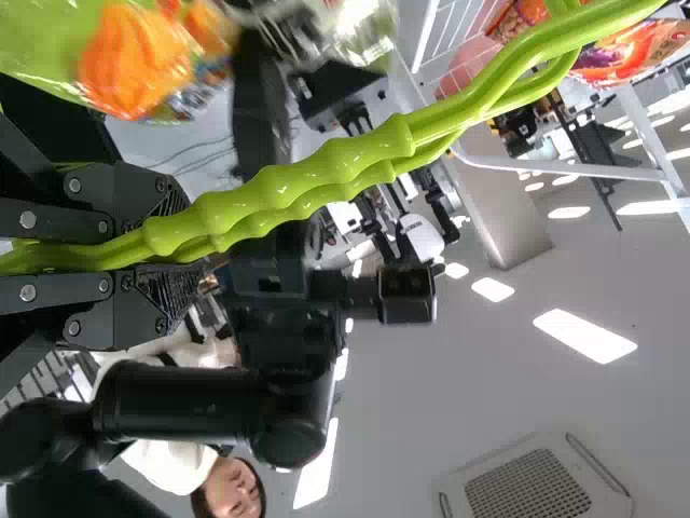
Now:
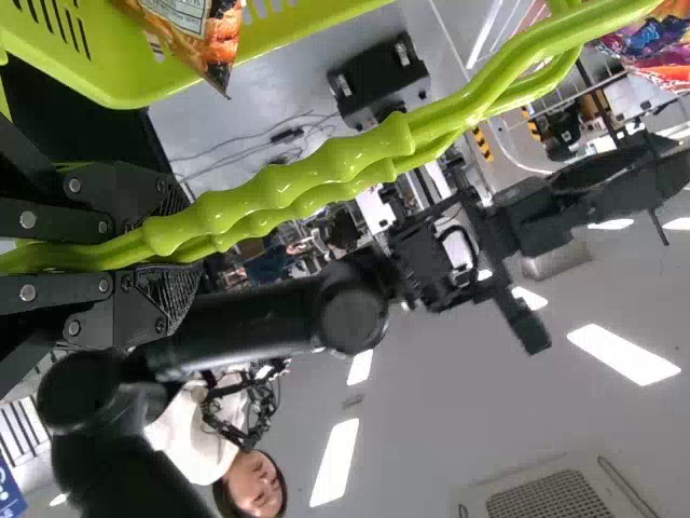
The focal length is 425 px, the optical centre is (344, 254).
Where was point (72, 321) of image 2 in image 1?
on the gripper
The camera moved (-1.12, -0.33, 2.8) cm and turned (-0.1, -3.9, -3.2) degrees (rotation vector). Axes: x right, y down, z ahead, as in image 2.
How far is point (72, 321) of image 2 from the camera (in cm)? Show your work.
Match in image 1: it moves with the camera, so can't triangulate
Depth ~ 13.4 cm
